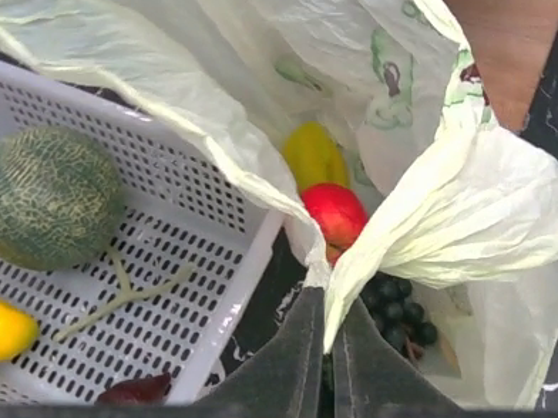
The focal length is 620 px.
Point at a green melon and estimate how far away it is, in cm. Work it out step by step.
Pixel: (44, 182)
Opposite edges: (27, 130), (62, 268)
Size in pixels = √((62 − 27)² + (268 − 130)²) = 142 px
True size ≈ 11.2 cm
Distance = focal length × true size / size in pixels = 620 × 11.2 / 142 = 48.9 cm
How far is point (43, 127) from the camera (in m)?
0.49
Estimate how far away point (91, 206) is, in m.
0.48
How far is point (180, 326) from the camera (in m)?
0.54
